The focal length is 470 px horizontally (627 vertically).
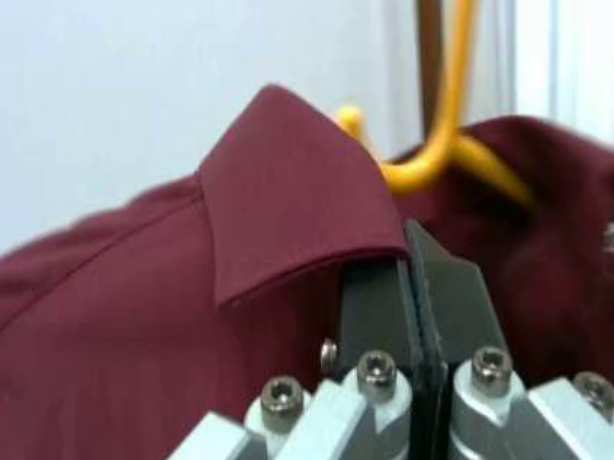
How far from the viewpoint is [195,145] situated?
2.528 ft

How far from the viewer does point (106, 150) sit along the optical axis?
70.4cm

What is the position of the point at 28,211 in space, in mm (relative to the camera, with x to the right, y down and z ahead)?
(-369, -18, 664)

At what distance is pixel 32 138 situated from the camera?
656mm

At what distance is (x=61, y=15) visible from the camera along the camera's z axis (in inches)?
25.85

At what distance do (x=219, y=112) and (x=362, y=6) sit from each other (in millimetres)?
319

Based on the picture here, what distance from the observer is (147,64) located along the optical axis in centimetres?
71.8

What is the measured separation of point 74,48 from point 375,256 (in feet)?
2.16

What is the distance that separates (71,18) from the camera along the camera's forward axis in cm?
66.3

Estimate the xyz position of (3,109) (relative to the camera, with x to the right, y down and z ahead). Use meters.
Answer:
(-0.381, -0.113, 0.636)

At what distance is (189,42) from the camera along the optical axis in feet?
2.45

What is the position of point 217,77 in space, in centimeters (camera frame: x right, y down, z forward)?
(-14.1, -18.1, 77.5)

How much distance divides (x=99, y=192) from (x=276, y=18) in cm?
35.3

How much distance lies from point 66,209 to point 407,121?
63.6 centimetres

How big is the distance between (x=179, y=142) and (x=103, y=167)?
0.366ft

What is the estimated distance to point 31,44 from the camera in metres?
0.64

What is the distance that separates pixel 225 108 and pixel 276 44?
0.12 m

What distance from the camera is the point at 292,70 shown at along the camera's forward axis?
841mm
